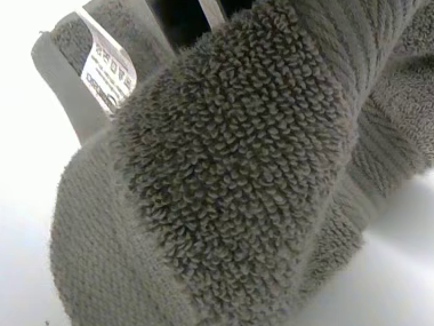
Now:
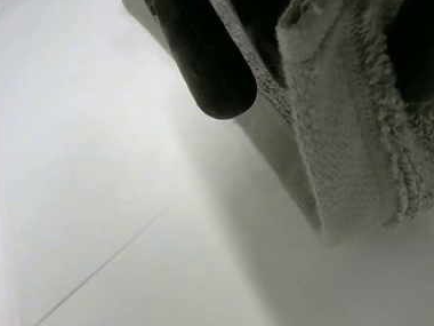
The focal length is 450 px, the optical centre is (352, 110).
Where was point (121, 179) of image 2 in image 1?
out of view
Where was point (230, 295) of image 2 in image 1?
out of view
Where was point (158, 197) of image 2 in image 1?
out of view
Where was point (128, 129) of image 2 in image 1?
out of view
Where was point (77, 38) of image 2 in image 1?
out of view
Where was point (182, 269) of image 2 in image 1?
out of view
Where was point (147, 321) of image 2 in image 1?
out of view
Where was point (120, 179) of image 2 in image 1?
out of view
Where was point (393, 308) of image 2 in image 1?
out of view
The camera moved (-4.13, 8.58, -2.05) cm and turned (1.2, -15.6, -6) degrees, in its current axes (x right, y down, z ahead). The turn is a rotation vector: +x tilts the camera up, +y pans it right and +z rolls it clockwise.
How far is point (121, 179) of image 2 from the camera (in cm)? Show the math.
Same point in image 1: out of view, so can't triangulate
Estimated depth ≈ 24.8 cm
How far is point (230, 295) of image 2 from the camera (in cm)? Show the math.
Same point in image 1: out of view, so can't triangulate
Estimated depth ≈ 18.5 cm
